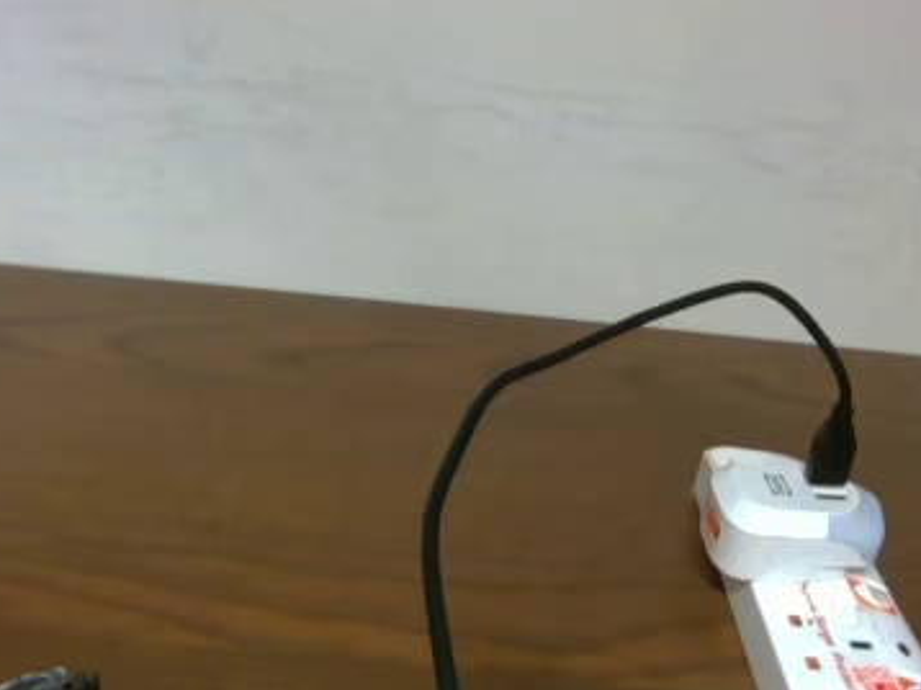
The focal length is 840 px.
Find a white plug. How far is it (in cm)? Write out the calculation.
Position in the image: (788, 531)
Opposite edges: (755, 681), (905, 628)
Size in the image = √((905 - 755)² + (681 - 628)²) = 159 px
Actual size ≈ 6.4 cm
Distance = focal length × actual size / size in the image = 840 × 6.4 / 159 = 33.8 cm
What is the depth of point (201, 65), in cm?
54.4
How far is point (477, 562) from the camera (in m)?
0.375
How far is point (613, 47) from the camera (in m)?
0.532
